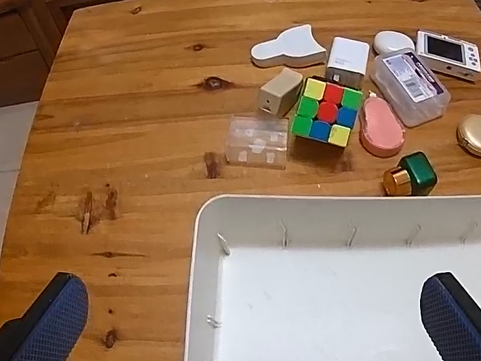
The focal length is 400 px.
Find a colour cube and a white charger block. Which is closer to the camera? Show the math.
Colour cube: pixel (326, 110), depth ≈ 35.5 cm
White charger block: pixel (348, 54), depth ≈ 43.6 cm
Depths: 35.5 < 43.6
Answer: colour cube
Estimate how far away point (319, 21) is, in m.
0.509
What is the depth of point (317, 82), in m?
0.354
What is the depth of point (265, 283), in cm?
33.3
